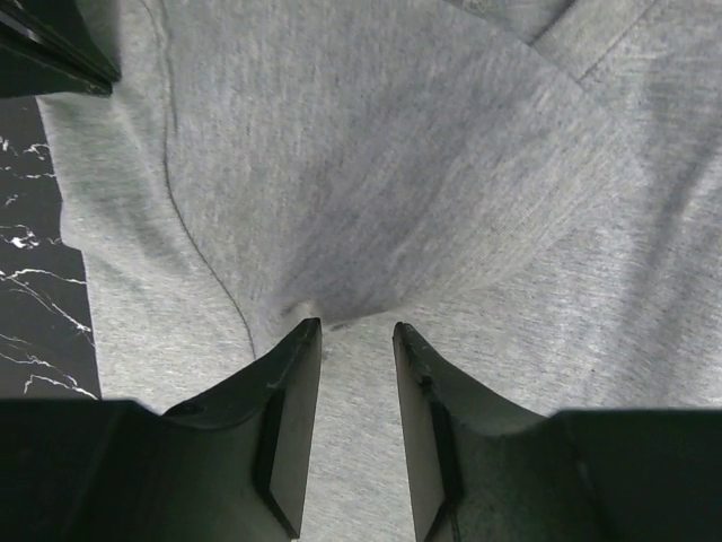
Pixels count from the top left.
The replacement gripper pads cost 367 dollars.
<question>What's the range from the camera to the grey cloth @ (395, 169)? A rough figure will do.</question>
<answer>15 cm</answer>
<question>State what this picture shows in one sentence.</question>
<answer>A dark two-fingered gripper is held over a rumpled grey cloth lying on a black surface with white veins.</answer>
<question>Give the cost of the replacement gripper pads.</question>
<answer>367 dollars</answer>
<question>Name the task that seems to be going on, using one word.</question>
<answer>Folding</answer>
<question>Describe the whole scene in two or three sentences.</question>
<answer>A grey piece of fabric with visible seams and a loose fold fills most of the view. It lies on a black, marble-like surface with white veins, which shows at the left. Two dark gripper fingers reach in from the bottom, and another dark, pointed object juts in at the top left.</answer>
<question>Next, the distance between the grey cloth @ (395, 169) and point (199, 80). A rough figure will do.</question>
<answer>8 cm</answer>
